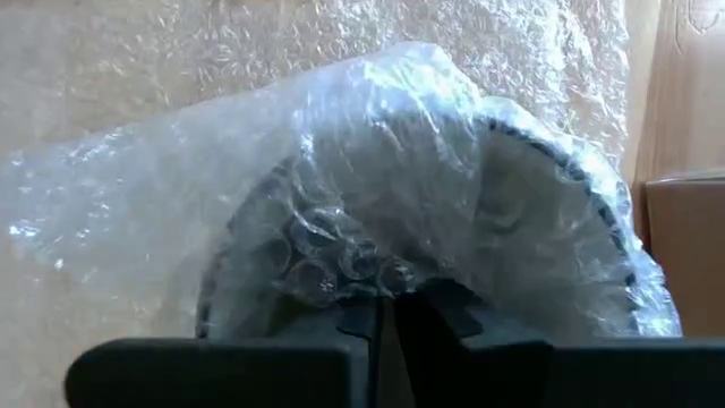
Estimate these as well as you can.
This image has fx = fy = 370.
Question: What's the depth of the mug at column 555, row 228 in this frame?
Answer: 81 mm.

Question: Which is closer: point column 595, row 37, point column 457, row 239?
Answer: Point column 457, row 239.

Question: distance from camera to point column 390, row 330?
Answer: 94 mm.

